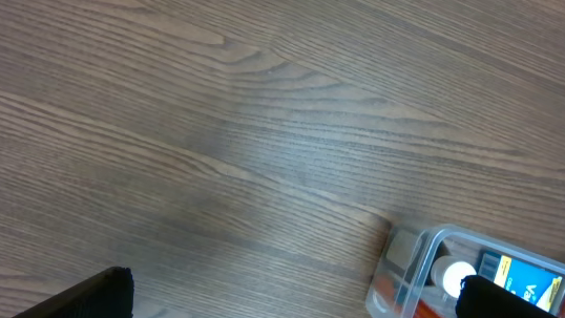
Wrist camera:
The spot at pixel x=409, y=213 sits 37.9 cm from the camera.
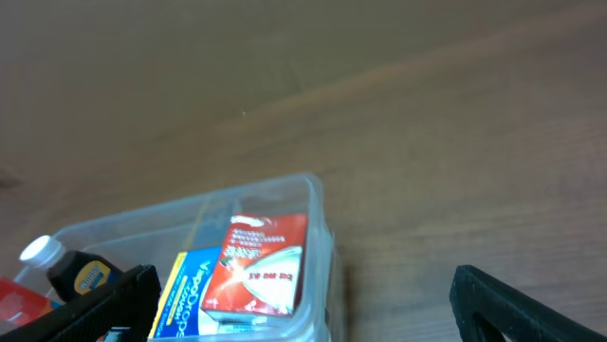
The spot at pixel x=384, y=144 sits 40.4 cm from the camera.
